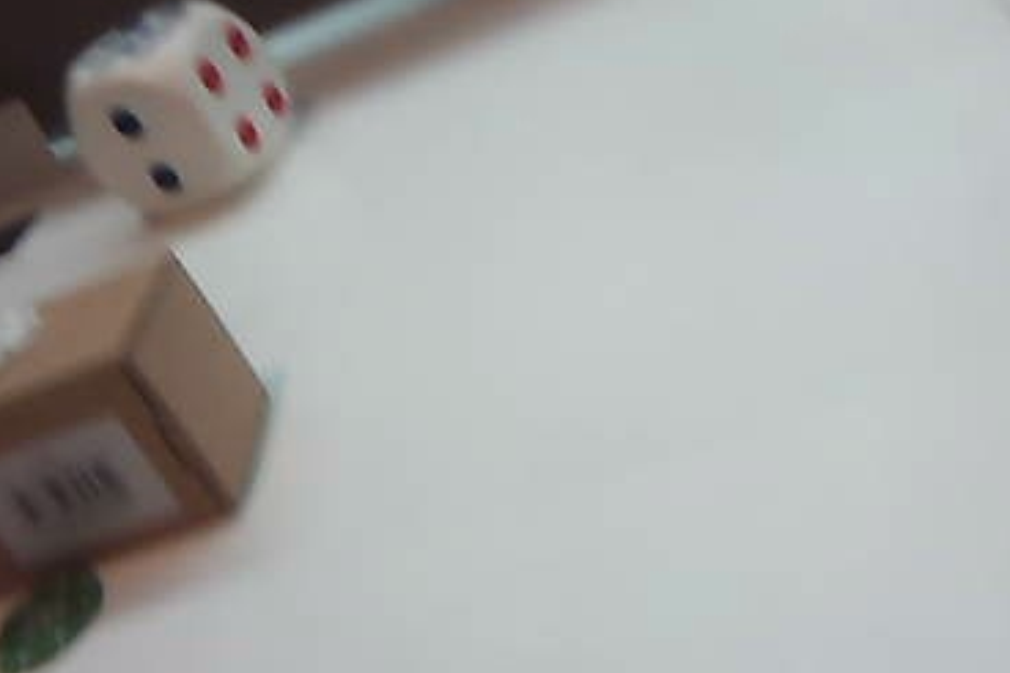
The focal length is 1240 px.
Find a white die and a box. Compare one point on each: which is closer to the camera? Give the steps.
White die: at (179, 105), depth ≈ 60.3 cm
Box: at (111, 435), depth ≈ 38.6 cm
Comparison: 38.6 < 60.3
Closer: box
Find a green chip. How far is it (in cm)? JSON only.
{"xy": [61, 605], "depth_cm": 39.8}
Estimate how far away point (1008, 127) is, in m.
0.40
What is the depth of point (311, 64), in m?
0.78
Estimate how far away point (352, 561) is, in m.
0.36
